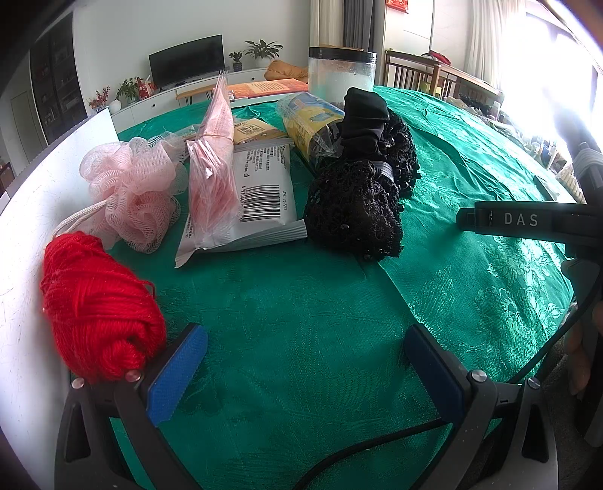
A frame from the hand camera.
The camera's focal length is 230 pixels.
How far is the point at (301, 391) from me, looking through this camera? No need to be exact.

The point at (301, 391) sits about 0.09 metres away.

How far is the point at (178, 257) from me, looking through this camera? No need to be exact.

The point at (178, 257) sits about 0.13 metres away.

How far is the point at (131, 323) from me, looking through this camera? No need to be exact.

The point at (131, 323) sits about 0.07 metres away.

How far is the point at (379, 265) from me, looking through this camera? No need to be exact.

The point at (379, 265) sits about 0.13 metres away.

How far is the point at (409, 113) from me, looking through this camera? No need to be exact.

The point at (409, 113) sits about 0.36 metres away.

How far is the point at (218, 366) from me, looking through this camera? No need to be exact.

The point at (218, 366) sits about 0.10 metres away.

